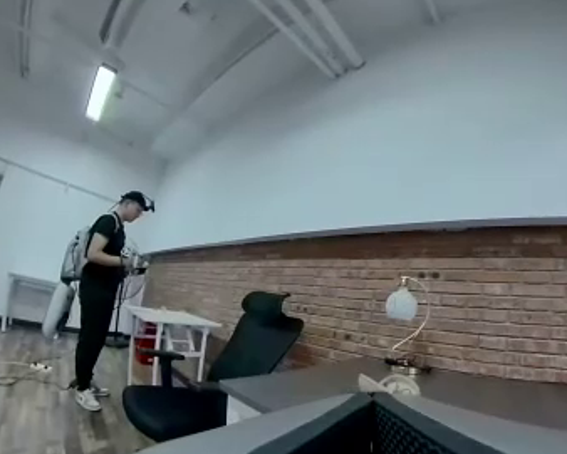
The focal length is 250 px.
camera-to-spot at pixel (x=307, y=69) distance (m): 2.38
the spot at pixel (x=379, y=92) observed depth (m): 1.56
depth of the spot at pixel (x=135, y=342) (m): 2.94
